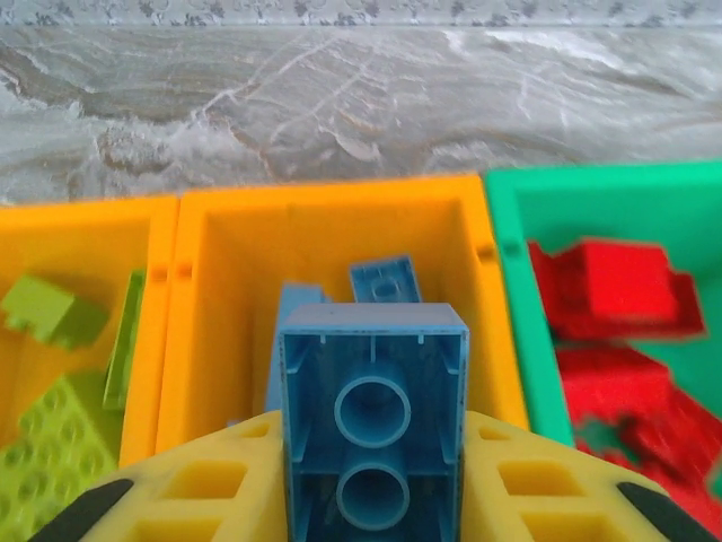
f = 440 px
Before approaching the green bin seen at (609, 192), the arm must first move 9.5 cm to the right and 2.4 cm up.
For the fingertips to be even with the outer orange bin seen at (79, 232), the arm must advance 9.6 cm.
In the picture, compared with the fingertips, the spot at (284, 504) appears lower.
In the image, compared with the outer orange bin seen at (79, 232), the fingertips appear lower.
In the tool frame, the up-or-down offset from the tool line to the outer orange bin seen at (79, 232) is 1.0 cm up.
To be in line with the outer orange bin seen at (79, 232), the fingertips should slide 11.8 cm to the left.
